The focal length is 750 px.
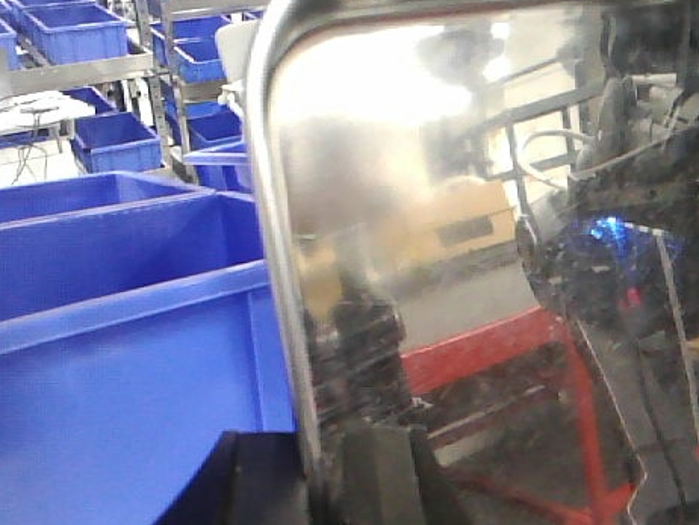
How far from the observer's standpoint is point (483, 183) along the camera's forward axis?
19.0cm

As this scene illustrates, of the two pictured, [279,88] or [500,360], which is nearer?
[279,88]

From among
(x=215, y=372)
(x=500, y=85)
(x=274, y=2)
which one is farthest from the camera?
(x=215, y=372)

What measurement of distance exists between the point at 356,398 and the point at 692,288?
0.420 ft

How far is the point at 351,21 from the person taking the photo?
0.16m

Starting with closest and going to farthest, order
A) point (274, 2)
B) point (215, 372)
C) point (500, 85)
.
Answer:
point (274, 2) → point (500, 85) → point (215, 372)

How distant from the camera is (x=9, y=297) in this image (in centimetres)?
69.8

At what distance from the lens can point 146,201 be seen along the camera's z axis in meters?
0.76

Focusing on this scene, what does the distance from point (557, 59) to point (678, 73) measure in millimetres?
50

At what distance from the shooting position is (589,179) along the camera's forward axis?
22.0 cm

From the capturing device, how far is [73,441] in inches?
17.47

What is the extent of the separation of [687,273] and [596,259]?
0.04 m

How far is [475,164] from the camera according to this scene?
0.610 feet

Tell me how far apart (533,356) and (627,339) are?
0.04m

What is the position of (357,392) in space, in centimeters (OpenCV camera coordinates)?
(0.2, 2.9, 16.5)

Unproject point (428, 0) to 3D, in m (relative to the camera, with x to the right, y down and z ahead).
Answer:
(0.017, -0.058, 0.168)

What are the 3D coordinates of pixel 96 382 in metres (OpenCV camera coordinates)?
(-0.152, 0.072, 0.445)

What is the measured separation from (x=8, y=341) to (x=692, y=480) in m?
0.34

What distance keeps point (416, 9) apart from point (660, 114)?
0.319ft

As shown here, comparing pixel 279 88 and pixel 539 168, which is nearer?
pixel 279 88

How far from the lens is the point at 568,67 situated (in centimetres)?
20.2

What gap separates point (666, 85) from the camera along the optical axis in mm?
226
